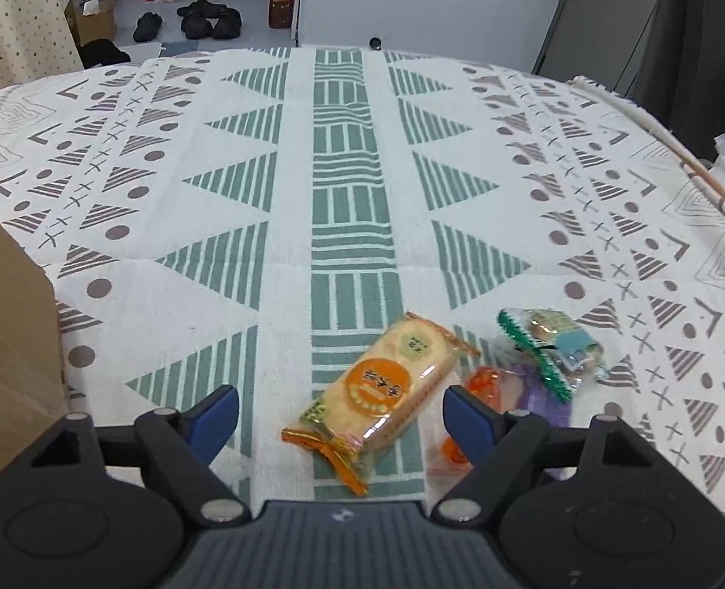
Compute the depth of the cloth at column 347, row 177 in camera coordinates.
29.4 centimetres.

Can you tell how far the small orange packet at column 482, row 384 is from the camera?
19.1 centimetres.

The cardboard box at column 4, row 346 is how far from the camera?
10.9 centimetres.

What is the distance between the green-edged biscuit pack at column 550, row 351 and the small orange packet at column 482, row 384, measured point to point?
3.8 centimetres.

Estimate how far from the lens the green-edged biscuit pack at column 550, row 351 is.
18.5 centimetres.

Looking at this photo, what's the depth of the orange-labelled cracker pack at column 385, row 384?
18.2 centimetres.

